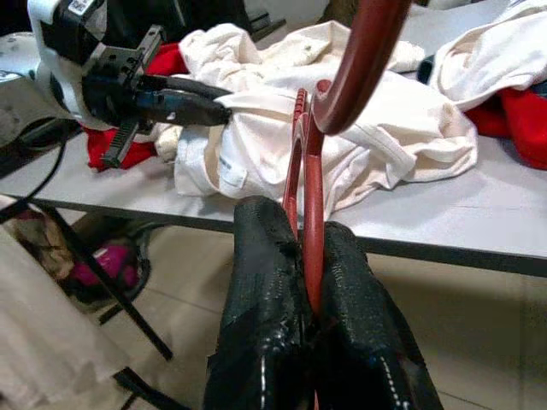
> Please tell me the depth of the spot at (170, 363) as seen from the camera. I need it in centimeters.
111.1
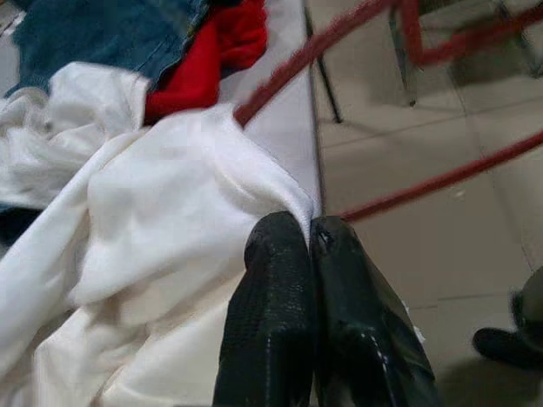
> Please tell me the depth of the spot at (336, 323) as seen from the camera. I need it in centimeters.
5.9
